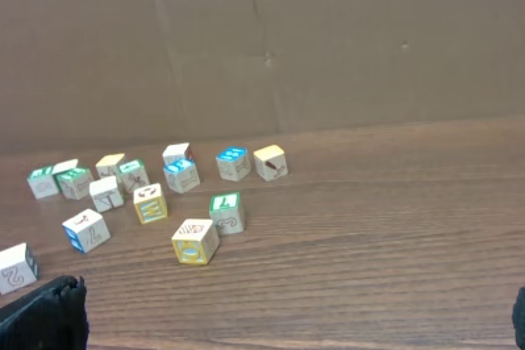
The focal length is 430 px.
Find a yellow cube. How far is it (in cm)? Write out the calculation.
Pixel: (149, 199)
Edges: (145, 186), (154, 219)
Size in the image = sqrt((154 - 145)**2 + (219 - 186)**2) = 34 px
Real size ~ 4.0 cm
Depth = focal length * real size / size in the image = 430 * 4.0 / 34 = 50.6 cm
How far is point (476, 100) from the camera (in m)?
0.595
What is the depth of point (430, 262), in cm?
36.0
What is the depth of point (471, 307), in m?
0.312
